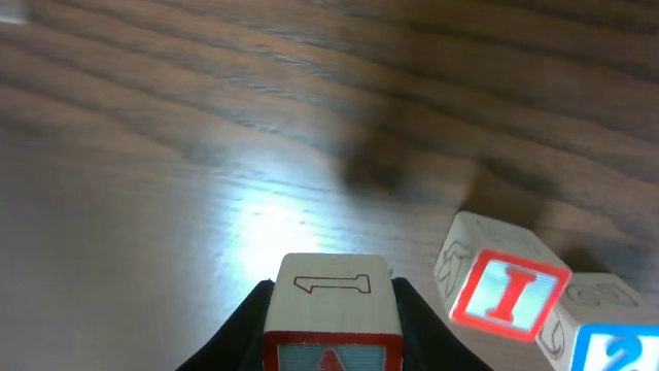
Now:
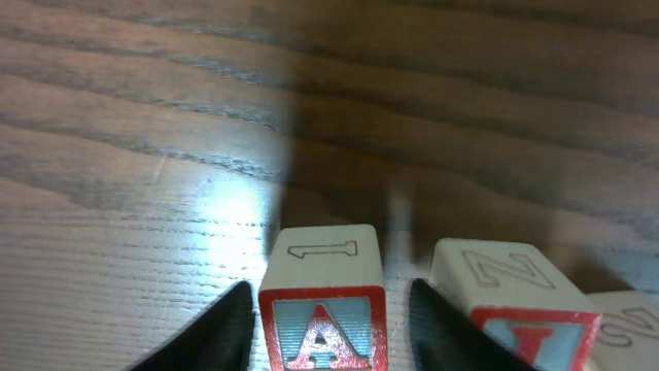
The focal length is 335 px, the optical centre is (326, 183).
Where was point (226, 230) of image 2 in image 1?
[293, 191]
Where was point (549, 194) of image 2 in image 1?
[547, 187]
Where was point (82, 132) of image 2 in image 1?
[202, 105]
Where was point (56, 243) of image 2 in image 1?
[163, 188]
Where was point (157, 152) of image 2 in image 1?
[253, 125]
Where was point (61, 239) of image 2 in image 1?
[168, 185]
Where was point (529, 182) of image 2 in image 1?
[533, 176]
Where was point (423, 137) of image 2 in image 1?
[454, 133]
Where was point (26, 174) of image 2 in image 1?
[153, 133]
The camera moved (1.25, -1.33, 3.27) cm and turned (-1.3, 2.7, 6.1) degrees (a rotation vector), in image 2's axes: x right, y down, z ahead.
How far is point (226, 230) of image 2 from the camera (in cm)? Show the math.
Same point in image 1: (293, 191)
Lens distortion: small
Corrected for the turn = (293, 191) rotated by (1.3, -2.7, -6.1) degrees = (278, 188)
Disparity in x = 278 - 226 = 52 px
Pixels from centre = 278 - 326 = -48 px
Depth = (focal length * move right - pixels from centre * move ahead) / disparity = (335 * 1.25 - (-48) * 3.27) / 52 = (418.75 - (-156.96)) / 52 = 575.71 / 52 = 11.1 cm
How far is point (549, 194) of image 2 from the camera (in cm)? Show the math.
Same point in image 1: (547, 187)
Lens distortion: small
Corrected for the turn = (547, 187) rotated by (1.3, -2.7, -6.1) degrees = (524, 157)
Disparity in y = 157 - 194 = -37 px
Pixels from centre = 157 - 183 = -26 px
Depth = (focal length * move down - pixels from centre * move ahead) / disparity = (335 * (-1.33) - (-26) * 3.27) / (-37) = (-445.55 - (-85.02)) / (-37) = -360.53 / (-37) = 9.7 cm
